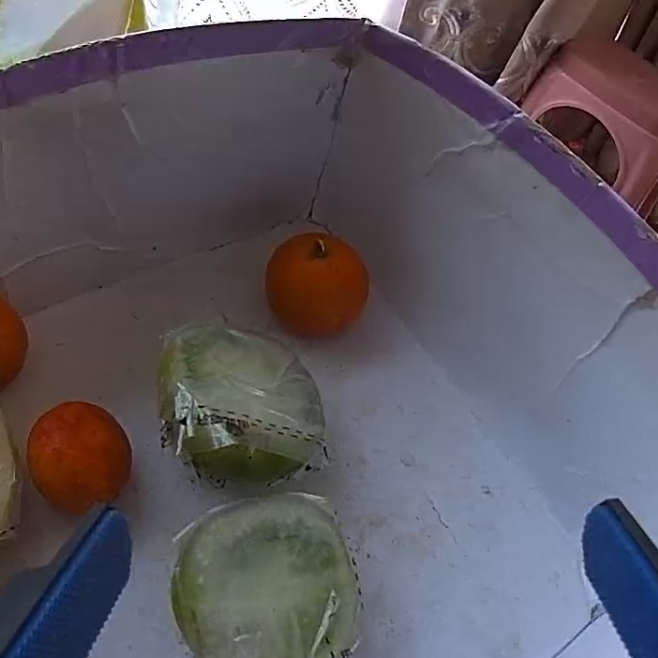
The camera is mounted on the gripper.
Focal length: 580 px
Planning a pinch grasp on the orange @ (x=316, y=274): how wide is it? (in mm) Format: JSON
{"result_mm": 44}

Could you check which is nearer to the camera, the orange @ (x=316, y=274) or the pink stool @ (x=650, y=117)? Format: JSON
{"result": "orange"}

